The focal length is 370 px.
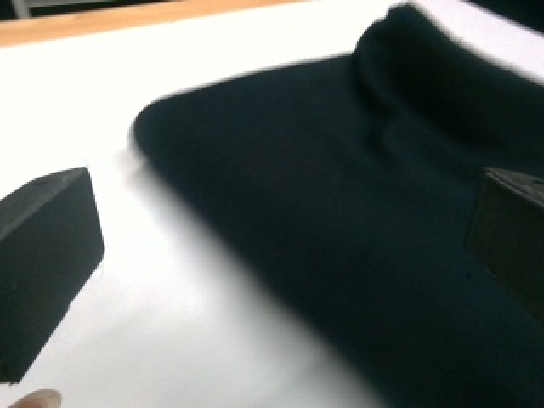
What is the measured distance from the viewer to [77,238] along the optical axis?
0.08 meters

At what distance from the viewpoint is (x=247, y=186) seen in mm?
198

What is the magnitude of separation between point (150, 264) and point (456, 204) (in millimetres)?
170

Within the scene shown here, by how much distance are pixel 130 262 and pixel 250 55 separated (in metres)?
0.23

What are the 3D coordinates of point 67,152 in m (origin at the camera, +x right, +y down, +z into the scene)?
(-0.121, -0.031, 0.214)

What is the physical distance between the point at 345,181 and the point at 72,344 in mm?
156

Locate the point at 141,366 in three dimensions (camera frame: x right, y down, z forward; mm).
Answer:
(-48, 60, 136)

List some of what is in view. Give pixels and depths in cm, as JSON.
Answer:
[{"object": "sweater", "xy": [381, 211], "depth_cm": 20.2}]

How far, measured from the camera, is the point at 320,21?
1.344 ft

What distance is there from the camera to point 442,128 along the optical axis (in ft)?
0.84

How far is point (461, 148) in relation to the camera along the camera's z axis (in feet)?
0.82

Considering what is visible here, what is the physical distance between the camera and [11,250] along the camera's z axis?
0.06 meters

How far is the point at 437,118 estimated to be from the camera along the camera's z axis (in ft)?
0.85

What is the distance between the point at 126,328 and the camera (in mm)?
144

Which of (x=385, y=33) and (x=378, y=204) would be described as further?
(x=385, y=33)

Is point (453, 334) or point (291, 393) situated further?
point (453, 334)

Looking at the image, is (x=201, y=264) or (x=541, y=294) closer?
(x=541, y=294)
